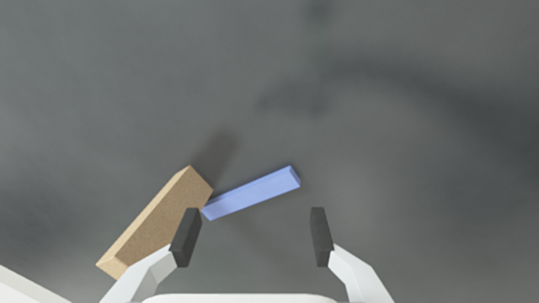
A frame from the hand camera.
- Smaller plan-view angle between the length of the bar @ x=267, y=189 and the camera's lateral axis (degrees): 33
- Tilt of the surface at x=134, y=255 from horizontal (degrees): 90
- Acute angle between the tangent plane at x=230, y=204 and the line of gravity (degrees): 90
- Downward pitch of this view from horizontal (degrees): 58
